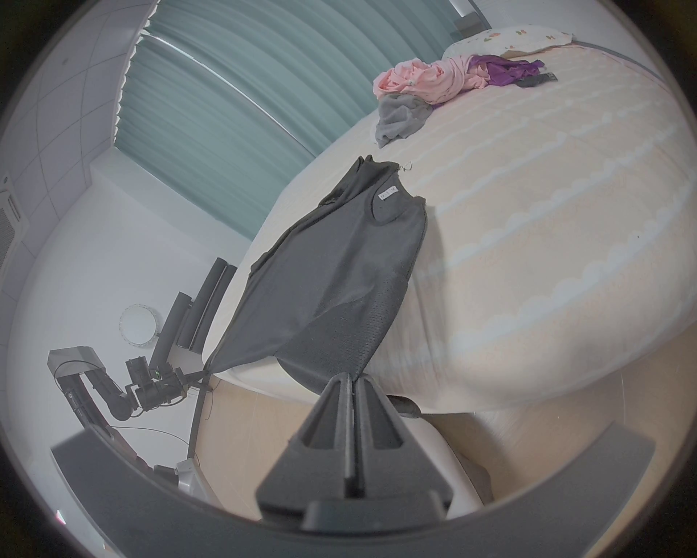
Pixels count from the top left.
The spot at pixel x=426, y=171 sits 26 cm from the camera.
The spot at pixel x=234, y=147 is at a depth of 146 cm.
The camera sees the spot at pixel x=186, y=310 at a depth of 174 cm.
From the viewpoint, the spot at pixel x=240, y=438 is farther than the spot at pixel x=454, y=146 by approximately 68 cm.
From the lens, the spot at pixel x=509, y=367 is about 10 cm away.
